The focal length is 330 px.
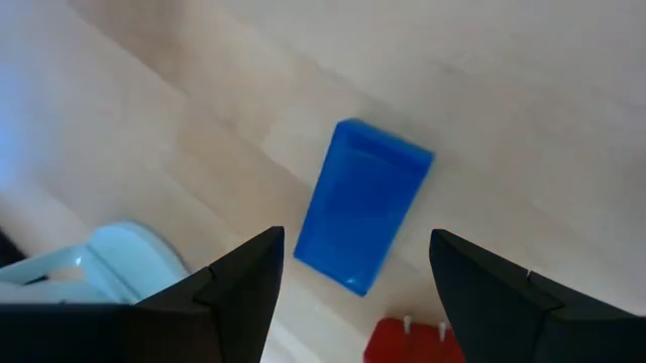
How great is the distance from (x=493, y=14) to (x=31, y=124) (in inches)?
11.41

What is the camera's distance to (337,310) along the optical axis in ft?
0.520

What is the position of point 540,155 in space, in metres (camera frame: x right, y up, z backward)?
(0.068, 0.009, -0.103)

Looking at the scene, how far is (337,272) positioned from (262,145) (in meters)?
0.065

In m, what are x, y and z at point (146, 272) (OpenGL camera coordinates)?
(-0.113, -0.055, -0.204)

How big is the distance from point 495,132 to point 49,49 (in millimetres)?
248

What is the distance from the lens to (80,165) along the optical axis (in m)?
0.218

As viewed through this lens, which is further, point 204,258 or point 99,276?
point 99,276

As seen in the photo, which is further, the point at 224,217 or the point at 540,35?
the point at 224,217

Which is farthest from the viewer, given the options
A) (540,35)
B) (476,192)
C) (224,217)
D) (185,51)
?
(224,217)

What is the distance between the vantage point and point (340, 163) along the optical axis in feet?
0.384

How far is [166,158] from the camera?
7.08 inches

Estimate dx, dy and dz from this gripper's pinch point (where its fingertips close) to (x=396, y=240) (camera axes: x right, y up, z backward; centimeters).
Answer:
(1.9, -0.4, -2.4)

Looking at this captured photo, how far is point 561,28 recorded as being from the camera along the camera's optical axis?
0.092 m

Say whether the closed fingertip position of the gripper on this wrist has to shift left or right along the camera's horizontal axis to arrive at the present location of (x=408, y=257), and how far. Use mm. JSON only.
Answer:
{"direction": "right", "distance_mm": 24}

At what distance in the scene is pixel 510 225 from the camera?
0.113 m

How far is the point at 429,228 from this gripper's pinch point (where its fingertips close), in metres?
0.034

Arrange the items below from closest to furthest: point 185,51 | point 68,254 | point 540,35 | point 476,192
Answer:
point 540,35 → point 476,192 → point 185,51 → point 68,254

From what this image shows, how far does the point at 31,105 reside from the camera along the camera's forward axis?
0.727 feet

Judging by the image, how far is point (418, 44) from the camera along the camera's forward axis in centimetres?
10.9

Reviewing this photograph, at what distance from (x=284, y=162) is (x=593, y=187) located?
112 mm

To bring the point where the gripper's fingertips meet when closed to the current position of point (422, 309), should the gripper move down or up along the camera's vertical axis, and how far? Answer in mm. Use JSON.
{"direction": "down", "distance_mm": 34}

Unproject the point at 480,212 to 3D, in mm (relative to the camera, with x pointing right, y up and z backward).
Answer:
(55, -10, -116)

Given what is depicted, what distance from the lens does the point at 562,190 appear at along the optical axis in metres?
0.103

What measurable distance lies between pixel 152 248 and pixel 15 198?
17.7 centimetres

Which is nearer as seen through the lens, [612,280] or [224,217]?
[612,280]

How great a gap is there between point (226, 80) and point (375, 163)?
0.082m
